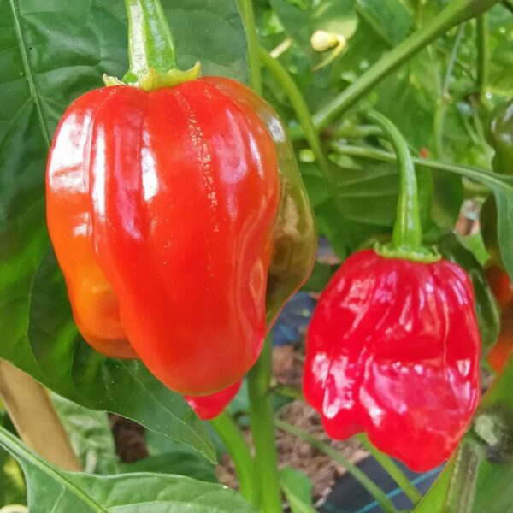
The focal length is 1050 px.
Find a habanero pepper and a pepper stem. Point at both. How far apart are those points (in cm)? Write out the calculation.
Habanero pepper: at (395, 341), depth ≈ 22.3 cm
Pepper stem: at (406, 202), depth ≈ 22.3 cm
Gap across the image ≈ 3.0 cm
Depth gap = 22.3 − 22.3 = 0.0 cm
Distance = √(gap across the image² + depth gap²) = √(3.0² + 0.0²) = 3.0 cm
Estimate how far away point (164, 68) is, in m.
0.17
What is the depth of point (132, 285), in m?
0.17
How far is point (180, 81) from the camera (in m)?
0.18
